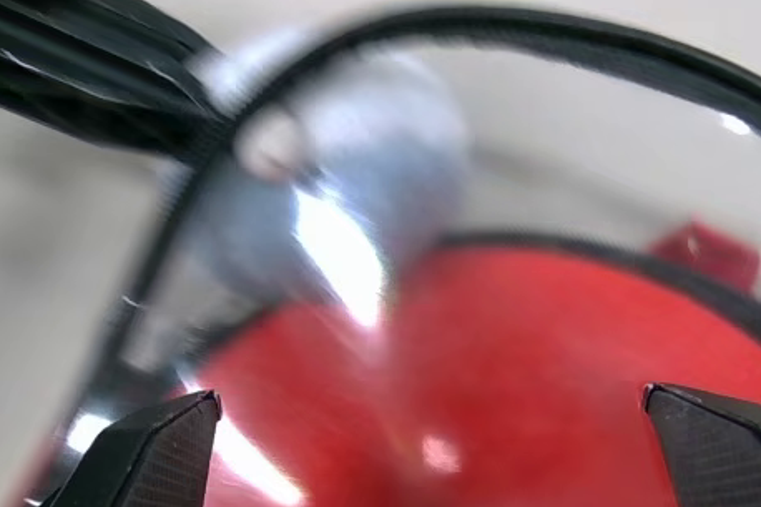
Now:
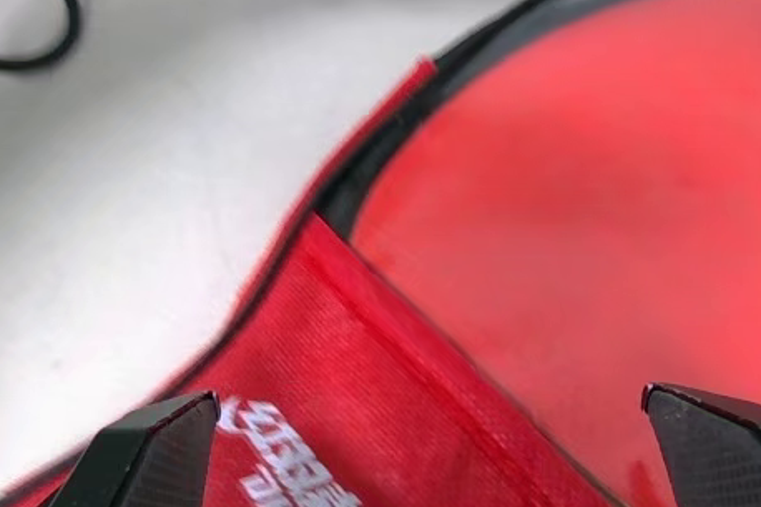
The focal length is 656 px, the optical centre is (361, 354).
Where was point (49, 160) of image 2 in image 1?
out of view
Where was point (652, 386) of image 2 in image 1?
on the gripper
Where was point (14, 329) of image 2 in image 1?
out of view
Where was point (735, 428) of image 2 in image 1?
on the gripper
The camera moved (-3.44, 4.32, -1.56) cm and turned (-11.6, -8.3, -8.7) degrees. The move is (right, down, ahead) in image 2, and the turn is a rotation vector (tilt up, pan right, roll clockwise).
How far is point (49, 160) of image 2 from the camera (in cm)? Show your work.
Same point in image 1: out of view, so can't triangulate
Depth ≈ 20.8 cm
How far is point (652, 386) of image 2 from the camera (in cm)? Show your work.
Same point in image 1: it moves with the camera, so can't triangulate
Depth ≈ 10.4 cm
